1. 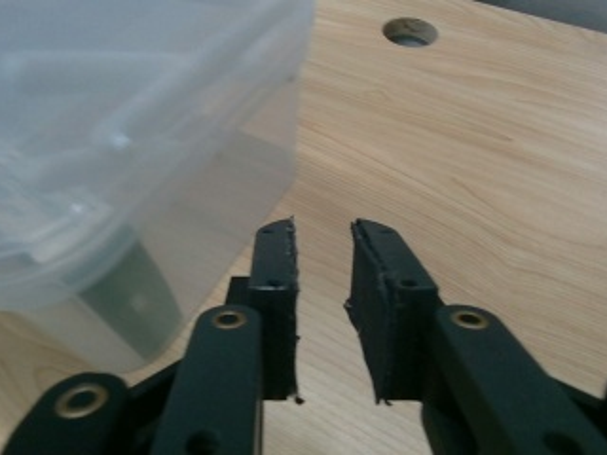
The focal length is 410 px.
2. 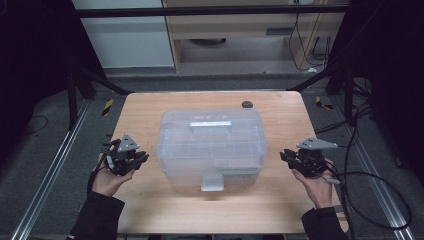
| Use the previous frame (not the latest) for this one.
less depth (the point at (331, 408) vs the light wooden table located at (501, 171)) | The point at (331, 408). |
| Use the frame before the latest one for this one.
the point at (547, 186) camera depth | 27.2 centimeters. |
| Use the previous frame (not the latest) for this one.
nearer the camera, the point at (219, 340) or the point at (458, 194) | The point at (219, 340). |
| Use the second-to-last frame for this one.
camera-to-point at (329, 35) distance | 37.3 centimeters. |
